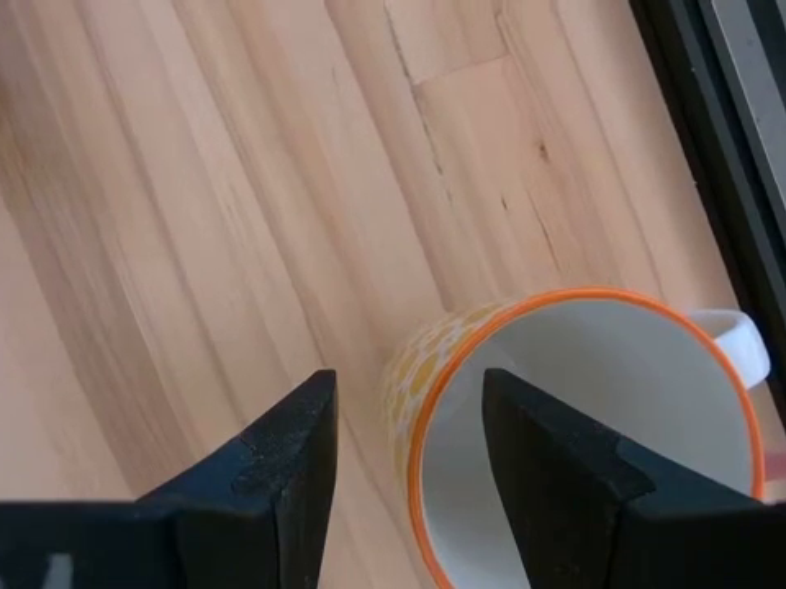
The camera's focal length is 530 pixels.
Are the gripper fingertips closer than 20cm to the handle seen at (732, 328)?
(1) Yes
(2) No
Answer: 1
